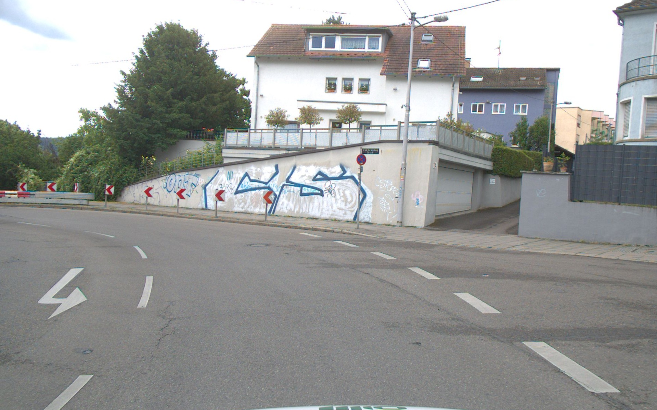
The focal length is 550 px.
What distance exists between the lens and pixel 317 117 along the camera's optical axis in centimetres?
2879

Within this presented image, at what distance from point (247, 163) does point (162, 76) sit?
37.1ft

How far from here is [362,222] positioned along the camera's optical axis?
24182 mm

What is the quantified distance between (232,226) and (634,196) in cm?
1455

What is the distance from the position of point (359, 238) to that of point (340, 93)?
17.9 metres

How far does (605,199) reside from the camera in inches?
713

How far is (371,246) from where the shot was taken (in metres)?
16.0

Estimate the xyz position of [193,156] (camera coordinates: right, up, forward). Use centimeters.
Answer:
(-858, 262, 3367)

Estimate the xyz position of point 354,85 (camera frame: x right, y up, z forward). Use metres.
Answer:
(1.30, 6.91, 34.43)

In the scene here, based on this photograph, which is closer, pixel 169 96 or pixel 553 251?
pixel 553 251

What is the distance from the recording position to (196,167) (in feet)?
108

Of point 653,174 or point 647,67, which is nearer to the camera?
point 653,174

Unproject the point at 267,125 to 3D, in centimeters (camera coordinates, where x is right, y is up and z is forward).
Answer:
(-428, 465, 3556)

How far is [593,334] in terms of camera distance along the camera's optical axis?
617 cm

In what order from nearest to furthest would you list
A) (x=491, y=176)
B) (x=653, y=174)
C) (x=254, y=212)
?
(x=653, y=174) → (x=254, y=212) → (x=491, y=176)

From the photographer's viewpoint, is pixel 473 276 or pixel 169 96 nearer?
pixel 473 276

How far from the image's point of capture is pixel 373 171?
24225mm

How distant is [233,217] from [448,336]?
20909mm

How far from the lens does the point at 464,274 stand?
35.3 ft

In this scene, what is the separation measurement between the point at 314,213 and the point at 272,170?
3595mm

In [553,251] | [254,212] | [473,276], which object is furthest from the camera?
[254,212]

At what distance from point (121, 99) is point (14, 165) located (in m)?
17.3

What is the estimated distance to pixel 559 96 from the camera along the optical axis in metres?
55.8
